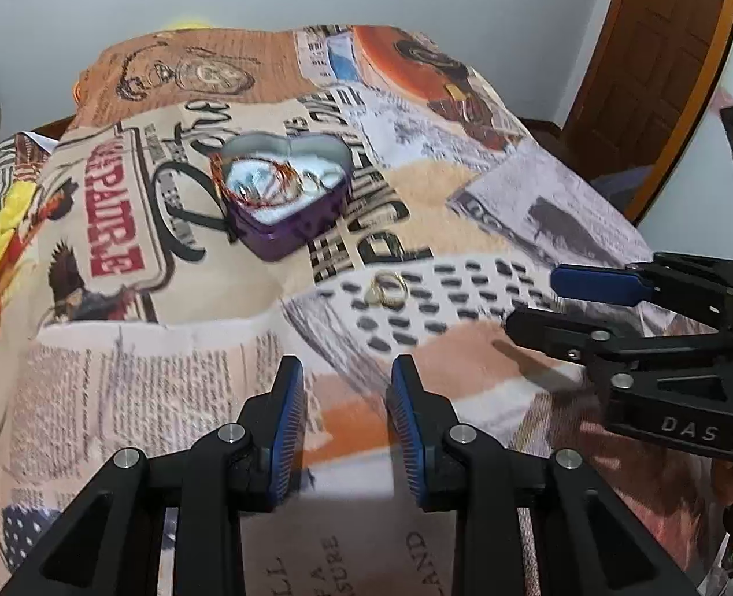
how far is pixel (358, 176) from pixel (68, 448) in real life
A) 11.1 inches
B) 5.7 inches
A)
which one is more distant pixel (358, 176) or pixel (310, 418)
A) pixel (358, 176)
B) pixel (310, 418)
A)
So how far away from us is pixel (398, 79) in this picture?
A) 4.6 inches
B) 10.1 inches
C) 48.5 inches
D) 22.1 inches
D)
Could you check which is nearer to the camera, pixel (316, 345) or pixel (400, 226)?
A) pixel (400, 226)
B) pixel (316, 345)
B)
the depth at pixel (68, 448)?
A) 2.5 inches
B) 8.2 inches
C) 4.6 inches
C)
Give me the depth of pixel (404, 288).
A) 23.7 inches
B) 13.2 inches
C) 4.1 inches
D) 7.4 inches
D)
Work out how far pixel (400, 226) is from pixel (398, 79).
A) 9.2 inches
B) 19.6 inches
B)
